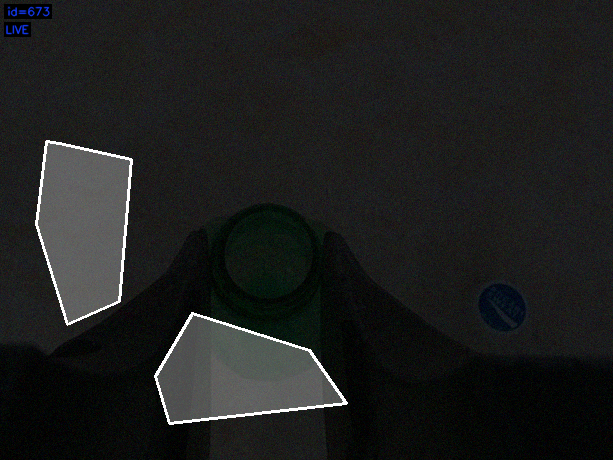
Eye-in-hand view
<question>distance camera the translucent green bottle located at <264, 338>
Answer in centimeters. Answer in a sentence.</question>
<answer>From the viewpoint of this photo, the translucent green bottle located at <264, 338> is 15.1 centimeters away.</answer>
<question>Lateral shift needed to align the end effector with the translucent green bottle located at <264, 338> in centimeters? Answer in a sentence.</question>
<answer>The side offset from the fingertips to the translucent green bottle located at <264, 338> works out to 0.3 centimeters left.</answer>
